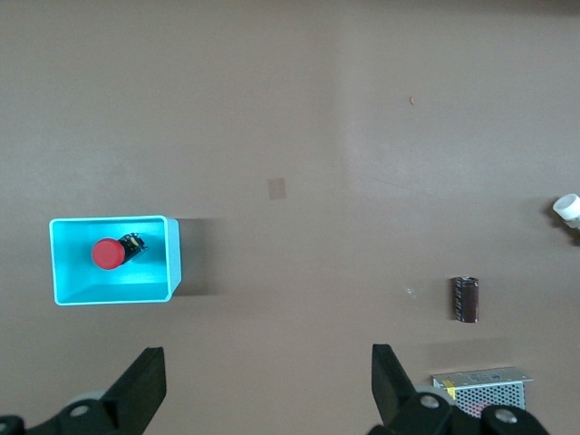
Estimate the red button's real width, not how big it looks in the image. Answer in centimeters. Round it. Answer: 4 cm
